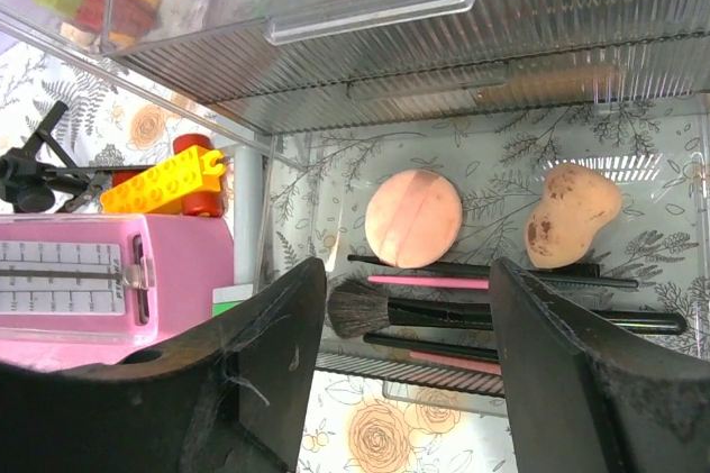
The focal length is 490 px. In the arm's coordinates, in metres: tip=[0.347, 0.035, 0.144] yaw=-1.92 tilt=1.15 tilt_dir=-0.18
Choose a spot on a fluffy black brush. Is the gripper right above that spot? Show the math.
Fluffy black brush: at (366, 310)
Going straight down, the gripper lands at: (499, 295)
Error right in the picture ≈ -0.073 m
Error up in the picture ≈ -0.008 m
Picture right, in the arm's axes = (cos(yaw), sin(yaw)) = (cos(-1.92), sin(-1.92)) = (-0.342, -0.940)
Picture up, in the arm's axes = (-sin(yaw), cos(yaw)) = (0.940, -0.342)
Move = error right × picture right + error up × picture up = -0.073 × (-0.342, -0.940) + (-0.008) × (0.940, -0.342) = (0.017, 0.071) m
Goal = tip + move = (0.347, 0.035) + (0.017, 0.071) = (0.364, 0.106) m
Distance to move = √(0.017² + 0.071²) = 0.073 m
Lined up (within 0.02 m)? 0.073 ≥ 0.02, so no
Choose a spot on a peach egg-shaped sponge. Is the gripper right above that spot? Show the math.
Peach egg-shaped sponge: at (412, 215)
Going straight down, the gripper lands at: (499, 295)
Error right in the picture ≈ -0.043 m
Error up in the picture ≈ 0.045 m
Picture right, in the arm's axes = (cos(yaw), sin(yaw)) = (cos(-1.92), sin(-1.92)) = (-0.342, -0.940)
Picture up, in the arm's axes = (-sin(yaw), cos(yaw)) = (0.940, -0.342)
Move = error right × picture right + error up × picture up = -0.043 × (-0.342, -0.940) + 0.045 × (0.940, -0.342) = (0.057, 0.025) m
Goal = tip + move = (0.347, 0.035) + (0.057, 0.025) = (0.404, 0.060) m
Distance to move = √(0.057² + 0.025²) = 0.062 m
Lined up (within 0.02 m)? 0.062 ≥ 0.02, so no
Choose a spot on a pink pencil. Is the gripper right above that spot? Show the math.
Pink pencil: at (379, 279)
Going straight down, the gripper lands at: (499, 295)
Error right in the picture ≈ -0.070 m
Error up in the picture ≈ 0.011 m
Picture right, in the arm's axes = (cos(yaw), sin(yaw)) = (cos(-1.92), sin(-1.92)) = (-0.342, -0.940)
Picture up, in the arm's axes = (-sin(yaw), cos(yaw)) = (0.940, -0.342)
Move = error right × picture right + error up × picture up = -0.070 × (-0.342, -0.940) + 0.011 × (0.940, -0.342) = (0.034, 0.062) m
Goal = tip + move = (0.347, 0.035) + (0.034, 0.062) = (0.381, 0.097) m
Distance to move = √(0.034² + 0.062²) = 0.071 m
Lined up (within 0.02 m)? 0.071 ≥ 0.02, so no
